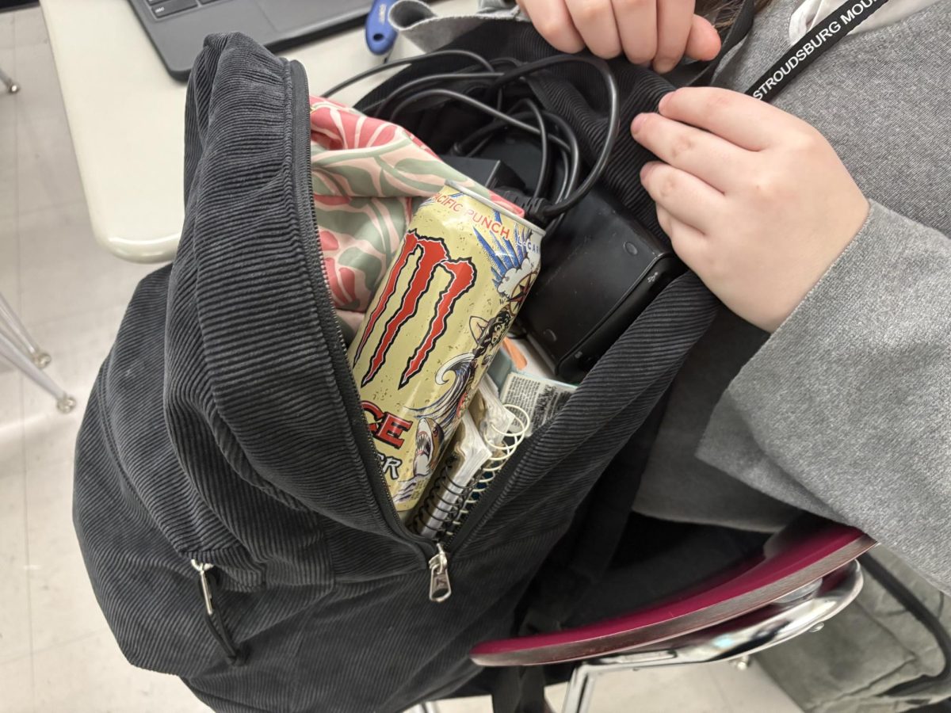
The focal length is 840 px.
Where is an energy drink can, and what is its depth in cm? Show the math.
Position in the image: (437, 328)
Edges: (398, 510), (483, 200)
Apparent size = sqrt((483 - 398)**2 + (510 - 200)**2) = 321 px
Real size ~ 14.3 cm
Distance from the camera = focal length * real size / apparent size = 840 * 14.3 / 321 = 37.4 cm
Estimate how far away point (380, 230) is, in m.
0.413
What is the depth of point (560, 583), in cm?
53.9
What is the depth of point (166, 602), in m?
0.454
